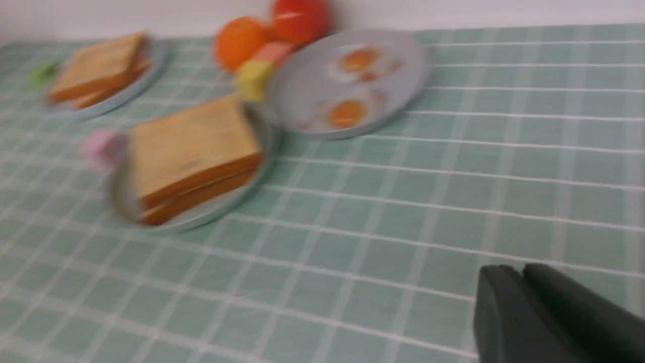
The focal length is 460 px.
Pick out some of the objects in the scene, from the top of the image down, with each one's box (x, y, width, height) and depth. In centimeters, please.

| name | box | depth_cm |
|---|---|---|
| orange fruit | [213, 17, 57, 56] | 58.3 |
| gray plate | [269, 29, 162, 111] | 56.3 |
| bread slice | [49, 33, 98, 71] | 64.6 |
| gray plate | [49, 39, 120, 83] | 68.4 |
| pink block | [253, 42, 41, 28] | 56.6 |
| fried egg | [326, 45, 76, 38] | 55.2 |
| yellow block | [235, 59, 38, 43] | 54.8 |
| bread slice | [72, 60, 80, 49] | 65.2 |
| green object | [28, 62, 31, 28] | 73.9 |
| fried egg | [301, 87, 83, 45] | 49.8 |
| bread slice | [131, 96, 131, 114] | 46.0 |
| gray plate | [107, 106, 174, 126] | 49.3 |
| pink block | [80, 129, 46, 43] | 52.5 |
| bread slice | [140, 169, 115, 56] | 45.3 |

